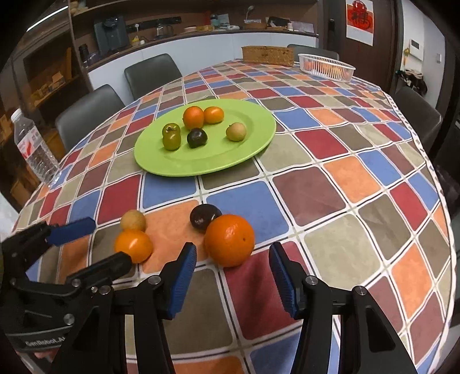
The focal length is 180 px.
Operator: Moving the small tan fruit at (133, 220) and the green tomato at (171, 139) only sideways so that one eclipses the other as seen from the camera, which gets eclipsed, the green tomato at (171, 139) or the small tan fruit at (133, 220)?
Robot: the green tomato
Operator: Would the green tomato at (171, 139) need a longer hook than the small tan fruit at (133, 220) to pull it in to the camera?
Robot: yes
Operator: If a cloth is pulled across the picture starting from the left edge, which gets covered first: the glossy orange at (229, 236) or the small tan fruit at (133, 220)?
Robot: the small tan fruit
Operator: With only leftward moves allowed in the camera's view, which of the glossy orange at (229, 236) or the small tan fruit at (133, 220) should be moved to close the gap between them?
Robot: the glossy orange
